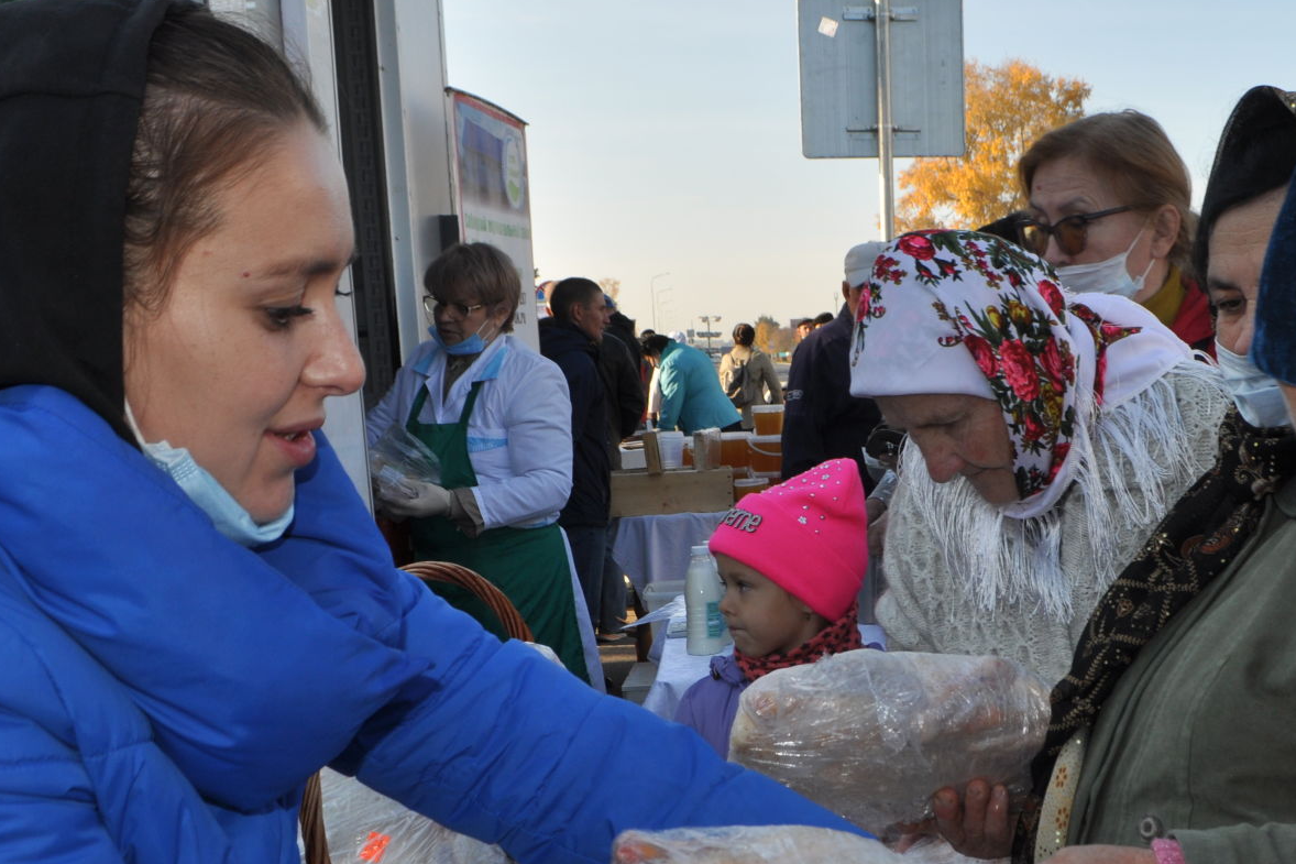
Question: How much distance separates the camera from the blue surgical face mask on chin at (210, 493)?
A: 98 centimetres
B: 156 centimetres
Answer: A

